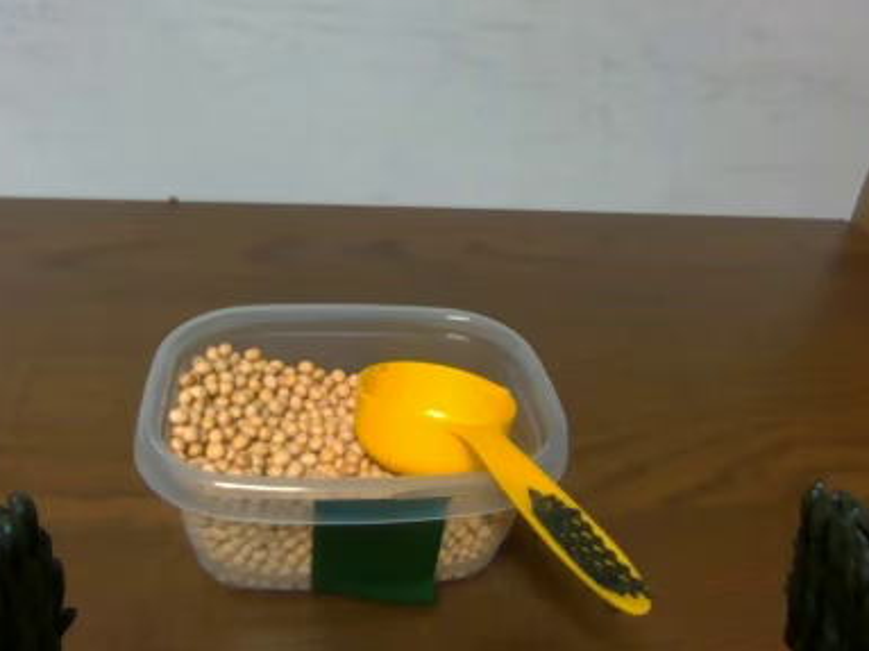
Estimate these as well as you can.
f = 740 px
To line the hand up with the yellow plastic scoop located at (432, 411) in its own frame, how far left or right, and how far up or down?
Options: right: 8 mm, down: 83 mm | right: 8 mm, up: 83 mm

right: 8 mm, down: 83 mm

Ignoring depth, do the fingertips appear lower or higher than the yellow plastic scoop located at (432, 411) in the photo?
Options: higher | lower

lower

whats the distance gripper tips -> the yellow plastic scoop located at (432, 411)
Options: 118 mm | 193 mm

193 mm

